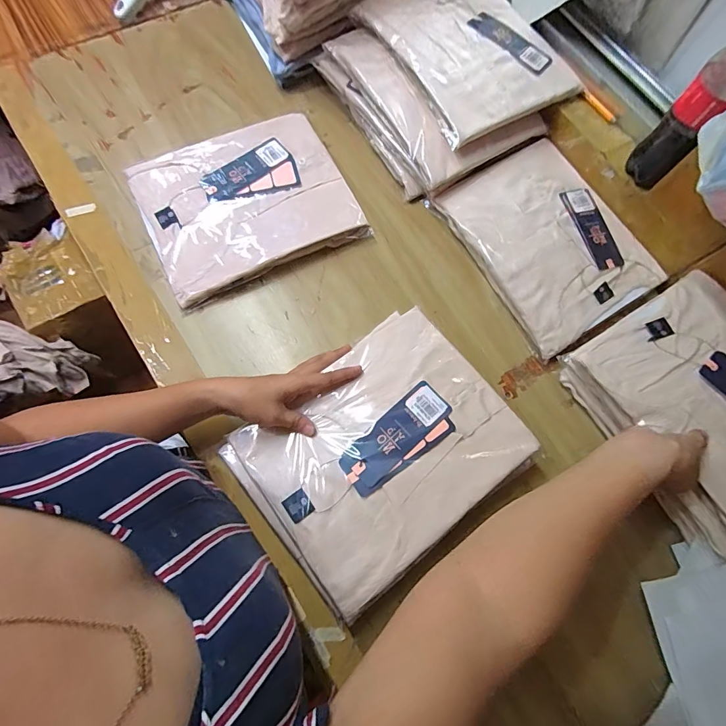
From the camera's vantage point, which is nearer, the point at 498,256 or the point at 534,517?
the point at 534,517

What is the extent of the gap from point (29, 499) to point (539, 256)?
544 millimetres

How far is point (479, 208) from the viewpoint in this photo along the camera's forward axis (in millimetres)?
532

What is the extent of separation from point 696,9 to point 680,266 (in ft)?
0.914

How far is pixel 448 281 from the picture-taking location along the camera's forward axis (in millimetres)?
540

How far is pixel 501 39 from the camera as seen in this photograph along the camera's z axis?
544 mm

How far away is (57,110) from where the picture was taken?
1.827 feet

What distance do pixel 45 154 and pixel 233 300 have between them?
0.333 m

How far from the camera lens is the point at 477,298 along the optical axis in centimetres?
53.3

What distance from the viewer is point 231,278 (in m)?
0.487

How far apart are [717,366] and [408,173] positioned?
0.430m

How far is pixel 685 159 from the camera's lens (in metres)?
0.456

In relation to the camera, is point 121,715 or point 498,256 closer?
point 121,715

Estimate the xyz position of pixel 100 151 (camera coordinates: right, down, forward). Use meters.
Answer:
(-0.353, -0.284, 0.546)

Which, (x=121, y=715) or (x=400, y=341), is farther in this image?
(x=400, y=341)

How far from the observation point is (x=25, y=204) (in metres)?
1.004

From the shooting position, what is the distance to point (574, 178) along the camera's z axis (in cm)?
55.9

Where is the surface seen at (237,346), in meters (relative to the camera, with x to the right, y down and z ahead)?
(-0.150, -0.019, 0.486)

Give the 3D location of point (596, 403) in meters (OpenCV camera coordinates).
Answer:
(0.276, 0.048, 0.479)

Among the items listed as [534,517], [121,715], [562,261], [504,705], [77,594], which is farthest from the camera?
[562,261]

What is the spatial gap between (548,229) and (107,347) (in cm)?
104.4

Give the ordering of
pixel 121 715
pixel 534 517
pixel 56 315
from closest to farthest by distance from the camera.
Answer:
pixel 121 715 → pixel 534 517 → pixel 56 315

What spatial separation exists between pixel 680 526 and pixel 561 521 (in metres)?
0.247
